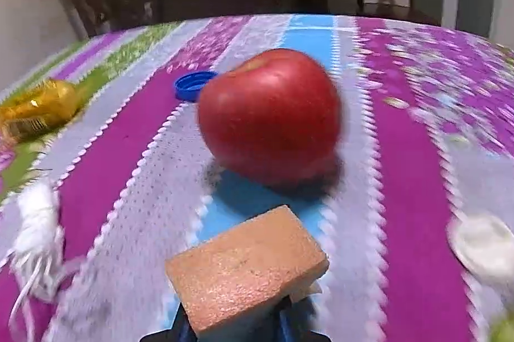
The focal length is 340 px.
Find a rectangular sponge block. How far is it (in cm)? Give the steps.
Location: (237, 275)
Edge pixels: (181, 301), (313, 238)
Span in the image = √((313 − 181)² + (301 − 238)²) = 146 px
Actual span ≈ 4.7 cm
Distance = focal length × actual span / span in the image = 340 × 4.7 / 146 = 10.9 cm
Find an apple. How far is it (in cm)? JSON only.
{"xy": [268, 116], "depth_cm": 14.1}
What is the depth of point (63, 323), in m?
0.143
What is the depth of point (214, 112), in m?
0.155
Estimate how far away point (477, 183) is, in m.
0.167
